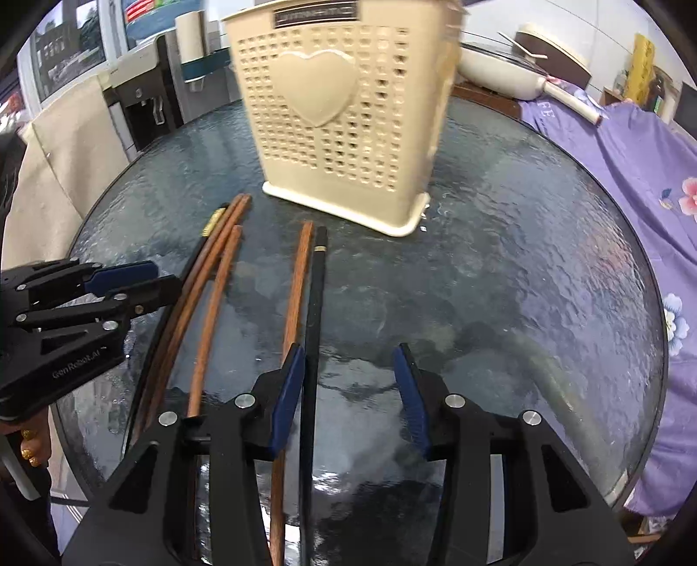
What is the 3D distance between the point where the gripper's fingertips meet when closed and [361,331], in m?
0.019

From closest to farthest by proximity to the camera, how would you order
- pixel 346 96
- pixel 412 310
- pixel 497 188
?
pixel 346 96, pixel 412 310, pixel 497 188

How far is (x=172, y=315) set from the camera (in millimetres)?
143

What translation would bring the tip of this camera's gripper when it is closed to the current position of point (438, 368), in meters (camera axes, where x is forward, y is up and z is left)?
(0.002, -0.010, -0.047)

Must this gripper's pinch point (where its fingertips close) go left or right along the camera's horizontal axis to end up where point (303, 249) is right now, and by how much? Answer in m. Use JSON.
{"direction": "left", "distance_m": 0.030}

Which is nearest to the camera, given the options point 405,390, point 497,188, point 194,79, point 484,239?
point 405,390

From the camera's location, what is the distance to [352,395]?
4.93 inches

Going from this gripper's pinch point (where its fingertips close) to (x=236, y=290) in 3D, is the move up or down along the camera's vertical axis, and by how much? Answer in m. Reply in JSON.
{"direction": "up", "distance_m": 0.030}

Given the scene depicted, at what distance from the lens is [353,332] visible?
0.476 feet

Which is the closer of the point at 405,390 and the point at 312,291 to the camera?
the point at 405,390

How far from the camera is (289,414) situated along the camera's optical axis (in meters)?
0.083

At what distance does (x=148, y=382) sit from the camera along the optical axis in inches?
4.60

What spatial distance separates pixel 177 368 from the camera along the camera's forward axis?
0.129 metres

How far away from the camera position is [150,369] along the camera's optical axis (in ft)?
0.399

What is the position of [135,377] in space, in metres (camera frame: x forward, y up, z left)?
(0.122, -0.062, 0.135)

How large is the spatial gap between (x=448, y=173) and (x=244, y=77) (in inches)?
8.01

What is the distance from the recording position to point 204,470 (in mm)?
94

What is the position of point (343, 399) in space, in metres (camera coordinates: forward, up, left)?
(0.124, -0.059, 0.002)

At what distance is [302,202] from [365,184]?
61 millimetres

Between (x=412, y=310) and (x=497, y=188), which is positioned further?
(x=497, y=188)

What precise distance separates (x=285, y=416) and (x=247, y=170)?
24.6 centimetres

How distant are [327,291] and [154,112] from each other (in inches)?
37.15

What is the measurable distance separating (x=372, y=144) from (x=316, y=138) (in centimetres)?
3.8

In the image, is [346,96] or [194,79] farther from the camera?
[194,79]

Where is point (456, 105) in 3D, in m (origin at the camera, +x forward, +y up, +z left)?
(0.400, 0.333, -0.206)

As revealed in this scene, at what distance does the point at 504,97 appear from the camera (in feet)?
1.663

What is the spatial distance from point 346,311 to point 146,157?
16.60 inches
